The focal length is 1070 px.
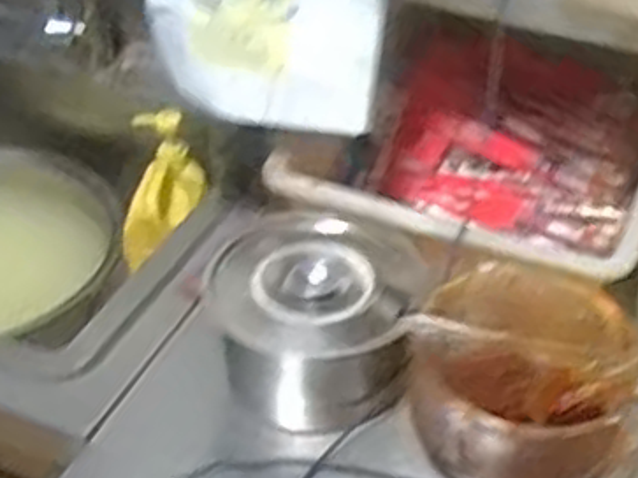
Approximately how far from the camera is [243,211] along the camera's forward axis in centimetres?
108.1

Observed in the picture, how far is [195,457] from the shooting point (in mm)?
839

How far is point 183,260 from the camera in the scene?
1.05 metres

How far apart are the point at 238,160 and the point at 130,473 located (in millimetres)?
394

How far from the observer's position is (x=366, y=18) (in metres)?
0.88

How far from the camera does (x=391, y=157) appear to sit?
1097mm

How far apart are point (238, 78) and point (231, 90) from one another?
0.01 metres

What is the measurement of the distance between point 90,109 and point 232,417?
2.283ft

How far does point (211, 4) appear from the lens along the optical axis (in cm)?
87.8

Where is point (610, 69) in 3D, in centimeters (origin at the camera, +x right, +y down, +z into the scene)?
(30.5, -17.6, 111.6)

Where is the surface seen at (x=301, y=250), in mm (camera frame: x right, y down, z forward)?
(-14, 10, 887)

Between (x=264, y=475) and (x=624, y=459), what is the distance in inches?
11.08

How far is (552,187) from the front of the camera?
3.516 feet

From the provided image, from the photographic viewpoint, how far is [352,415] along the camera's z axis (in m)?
0.87

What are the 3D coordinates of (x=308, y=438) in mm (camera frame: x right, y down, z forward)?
(-8, 161, 857)

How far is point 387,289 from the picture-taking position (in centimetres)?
87.6
